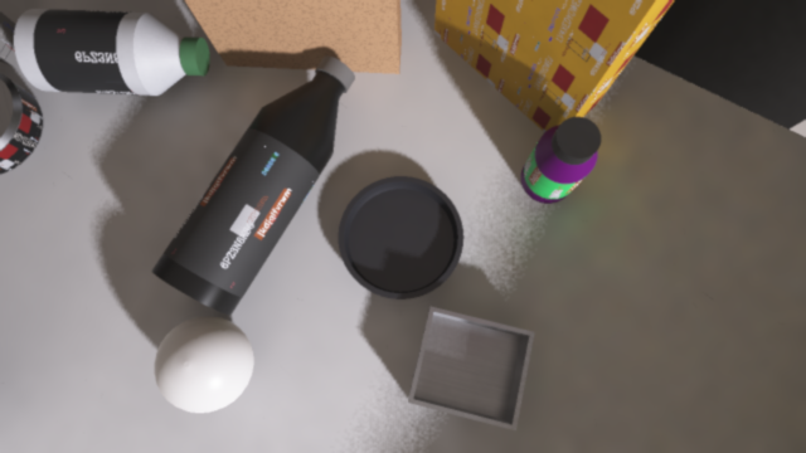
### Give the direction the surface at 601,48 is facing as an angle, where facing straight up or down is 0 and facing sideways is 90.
90 degrees

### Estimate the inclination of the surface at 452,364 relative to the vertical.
90 degrees

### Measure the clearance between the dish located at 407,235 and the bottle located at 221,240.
3.1 cm

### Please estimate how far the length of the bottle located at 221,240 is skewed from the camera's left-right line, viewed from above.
60 degrees

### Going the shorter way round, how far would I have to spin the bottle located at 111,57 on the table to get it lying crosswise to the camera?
3 degrees

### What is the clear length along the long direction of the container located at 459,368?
7.1 cm

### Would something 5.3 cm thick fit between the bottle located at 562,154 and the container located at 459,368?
Yes

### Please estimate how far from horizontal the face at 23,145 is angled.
90 degrees

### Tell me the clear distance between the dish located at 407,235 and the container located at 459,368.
1.1 cm

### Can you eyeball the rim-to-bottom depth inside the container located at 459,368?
2.8 cm

